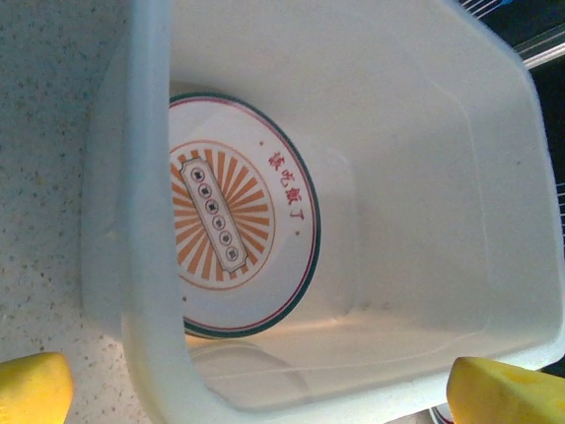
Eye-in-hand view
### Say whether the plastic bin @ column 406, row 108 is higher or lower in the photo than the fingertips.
higher

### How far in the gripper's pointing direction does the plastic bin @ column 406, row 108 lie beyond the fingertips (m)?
0.289

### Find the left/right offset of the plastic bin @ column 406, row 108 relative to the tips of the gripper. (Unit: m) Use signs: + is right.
+0.131

